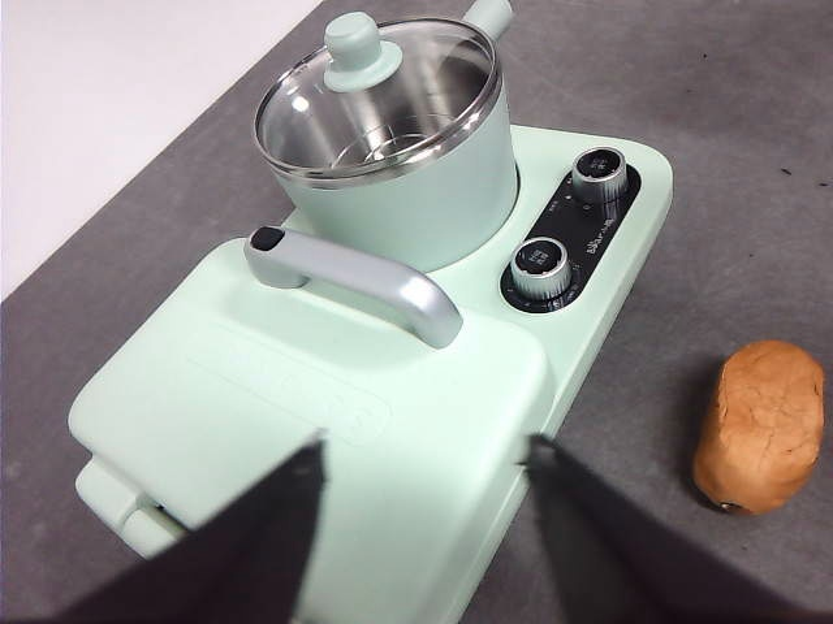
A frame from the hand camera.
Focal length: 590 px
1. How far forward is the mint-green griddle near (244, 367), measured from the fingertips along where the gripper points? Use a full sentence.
The gripper's remaining advance to be level with the mint-green griddle is 198 mm.
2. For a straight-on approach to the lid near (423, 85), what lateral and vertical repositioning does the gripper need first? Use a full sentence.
For a straight-on approach to the lid near (423, 85), shift the end effector 3 mm to the left and 75 mm up.
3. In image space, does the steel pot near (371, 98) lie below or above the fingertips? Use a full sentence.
The steel pot near (371, 98) appears above the fingertips in the shot.
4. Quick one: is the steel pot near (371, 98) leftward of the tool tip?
yes
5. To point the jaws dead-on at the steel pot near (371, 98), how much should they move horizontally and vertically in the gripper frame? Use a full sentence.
The alignment correction needed for the steel pot near (371, 98) in the gripper's frame is 35 mm to the left and 67 mm up.
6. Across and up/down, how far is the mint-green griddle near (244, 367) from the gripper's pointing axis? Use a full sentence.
The alignment correction needed for the mint-green griddle near (244, 367) in the tool frame is 104 mm to the left and 75 mm down.
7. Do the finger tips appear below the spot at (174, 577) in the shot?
No.
